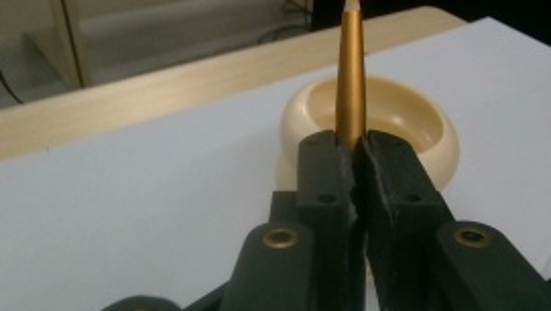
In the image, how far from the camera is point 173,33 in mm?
1819

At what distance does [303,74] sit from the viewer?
0.454 metres

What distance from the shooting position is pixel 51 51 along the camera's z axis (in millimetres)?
1511

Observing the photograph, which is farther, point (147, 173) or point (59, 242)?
point (147, 173)

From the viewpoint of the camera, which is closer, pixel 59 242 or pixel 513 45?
pixel 59 242

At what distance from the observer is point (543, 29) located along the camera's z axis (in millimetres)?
1067

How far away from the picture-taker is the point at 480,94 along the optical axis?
456 millimetres

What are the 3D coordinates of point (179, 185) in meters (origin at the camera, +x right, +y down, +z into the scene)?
(-0.068, 0.022, 0.323)

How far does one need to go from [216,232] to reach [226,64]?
0.827 feet

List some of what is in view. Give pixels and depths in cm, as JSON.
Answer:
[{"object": "cream ringed holder", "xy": [417, 127], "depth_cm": 26.7}]

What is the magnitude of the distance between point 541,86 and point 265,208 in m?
0.376

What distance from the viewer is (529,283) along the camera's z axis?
0.058 metres

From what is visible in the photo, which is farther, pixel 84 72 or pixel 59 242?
pixel 84 72

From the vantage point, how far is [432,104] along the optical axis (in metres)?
0.254

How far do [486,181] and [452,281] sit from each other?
1.072ft

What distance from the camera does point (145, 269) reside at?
0.271 meters

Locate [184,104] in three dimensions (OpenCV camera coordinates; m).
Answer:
(-0.087, -0.049, 0.431)

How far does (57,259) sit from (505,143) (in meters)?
0.371
